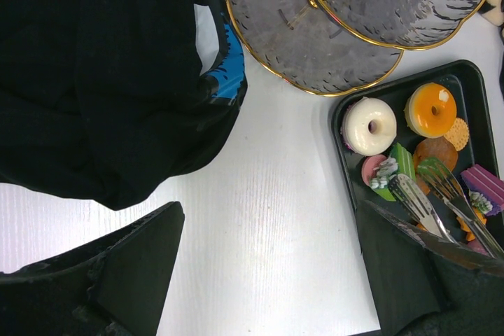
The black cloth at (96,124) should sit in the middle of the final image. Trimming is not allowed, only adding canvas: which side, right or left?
Left.
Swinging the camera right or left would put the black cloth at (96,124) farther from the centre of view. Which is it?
Right.
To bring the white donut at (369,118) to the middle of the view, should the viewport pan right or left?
Right.
